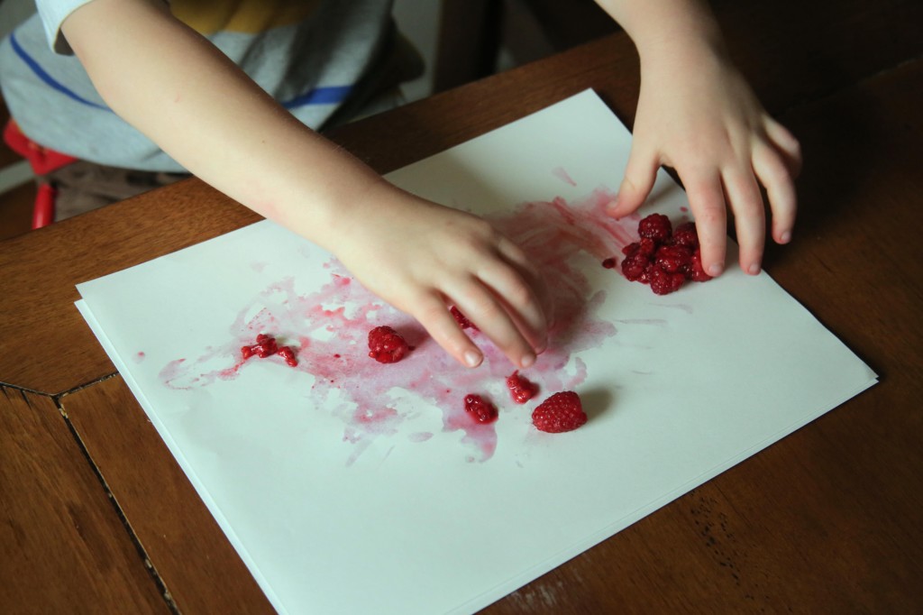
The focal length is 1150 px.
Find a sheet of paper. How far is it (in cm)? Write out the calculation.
Location: (406, 429)
Edge pixels: (156, 424), (837, 341)
Span in pixels = √((837 − 156)² + (424 − 341)²) = 686 px
True span ≈ 29.0 cm
Depth = focal length × true span ÷ span in pixels = 1150 × 29.0 ÷ 686 = 48.6 cm
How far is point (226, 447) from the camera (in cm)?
46.5
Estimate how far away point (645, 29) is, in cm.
57.3
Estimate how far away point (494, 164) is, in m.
0.560
